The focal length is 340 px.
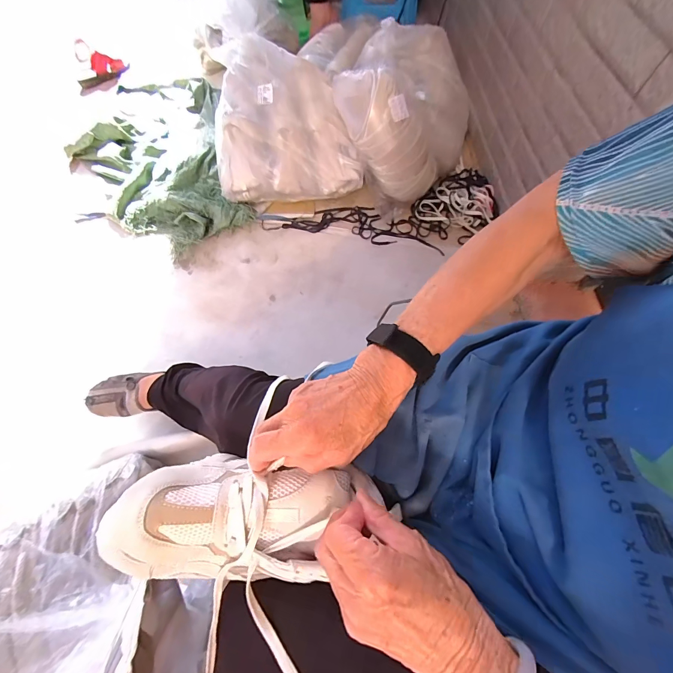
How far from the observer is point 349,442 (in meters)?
0.267

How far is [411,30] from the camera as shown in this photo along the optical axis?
3.147ft

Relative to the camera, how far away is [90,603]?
446 millimetres

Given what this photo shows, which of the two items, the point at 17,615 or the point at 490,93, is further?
the point at 490,93

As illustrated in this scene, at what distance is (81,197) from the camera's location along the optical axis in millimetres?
1090

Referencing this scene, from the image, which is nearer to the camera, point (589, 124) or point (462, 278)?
point (462, 278)

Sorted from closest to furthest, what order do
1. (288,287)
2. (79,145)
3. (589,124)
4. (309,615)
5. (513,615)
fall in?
(513,615) < (309,615) < (589,124) < (288,287) < (79,145)

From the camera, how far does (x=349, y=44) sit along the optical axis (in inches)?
47.88

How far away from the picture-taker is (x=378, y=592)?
0.197 metres

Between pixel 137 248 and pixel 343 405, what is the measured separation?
964mm

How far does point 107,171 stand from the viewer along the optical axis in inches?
43.53

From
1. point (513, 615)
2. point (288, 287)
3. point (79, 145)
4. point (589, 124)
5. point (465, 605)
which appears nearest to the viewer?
point (465, 605)

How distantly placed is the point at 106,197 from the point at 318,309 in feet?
2.622

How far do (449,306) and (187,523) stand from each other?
0.907 ft

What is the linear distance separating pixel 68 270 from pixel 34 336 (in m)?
0.215

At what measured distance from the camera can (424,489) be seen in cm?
34.5

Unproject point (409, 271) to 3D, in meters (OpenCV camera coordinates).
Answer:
(0.202, -0.181, 0.935)

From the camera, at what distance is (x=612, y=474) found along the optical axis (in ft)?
0.751

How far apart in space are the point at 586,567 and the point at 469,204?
0.932 metres

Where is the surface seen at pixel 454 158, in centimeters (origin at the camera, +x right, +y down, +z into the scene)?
(36.8, -55.7, 105.0)

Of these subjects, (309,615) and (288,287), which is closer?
(309,615)

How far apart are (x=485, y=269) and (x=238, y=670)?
0.424 meters

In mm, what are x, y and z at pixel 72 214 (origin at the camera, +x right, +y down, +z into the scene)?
(-835, -387, 1067)
